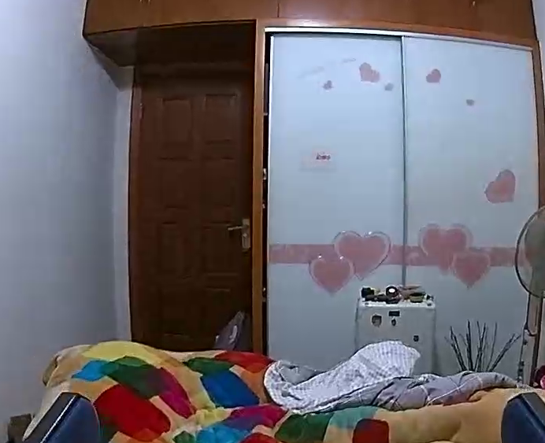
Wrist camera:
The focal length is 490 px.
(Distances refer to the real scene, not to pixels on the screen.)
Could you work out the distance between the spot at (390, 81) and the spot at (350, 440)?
about 1.977 metres
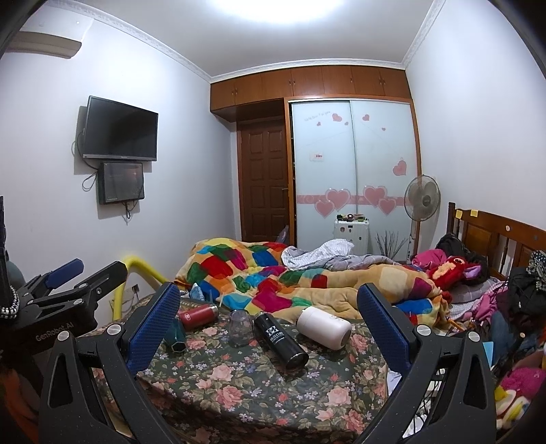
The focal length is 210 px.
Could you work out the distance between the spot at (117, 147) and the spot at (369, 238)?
about 2.583 metres
